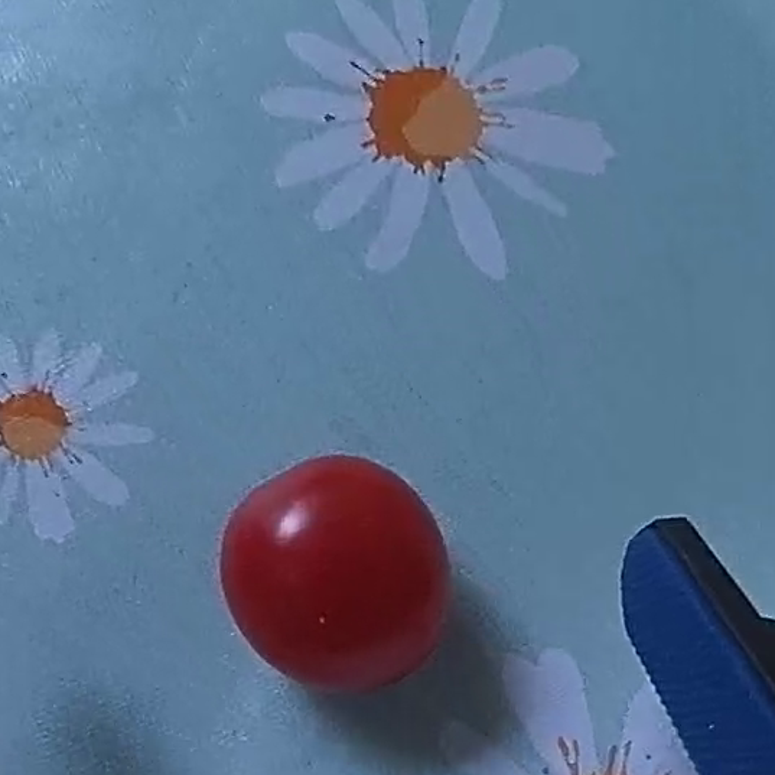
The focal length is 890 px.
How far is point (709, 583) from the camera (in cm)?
9.0
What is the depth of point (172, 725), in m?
0.12
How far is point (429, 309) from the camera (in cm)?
15.0
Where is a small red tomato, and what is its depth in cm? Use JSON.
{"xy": [335, 570], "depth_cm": 10.9}
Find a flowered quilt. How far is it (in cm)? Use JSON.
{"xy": [247, 23], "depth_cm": 17.6}
